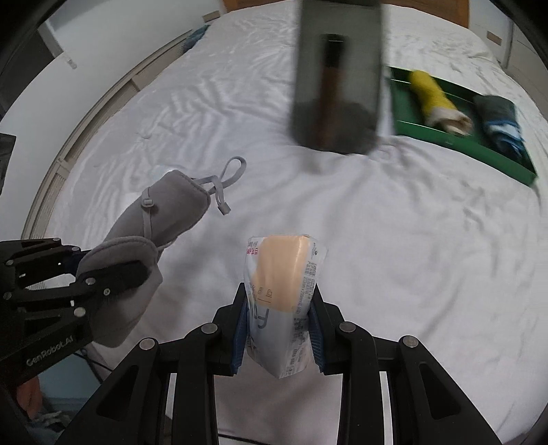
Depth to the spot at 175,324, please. 21.8 centimeters
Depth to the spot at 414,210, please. 21.2 centimeters
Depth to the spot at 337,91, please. 19.8 centimeters
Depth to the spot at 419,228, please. 20.2 centimeters
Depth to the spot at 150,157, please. 38.3 centimeters
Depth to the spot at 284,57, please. 46.9 centimeters
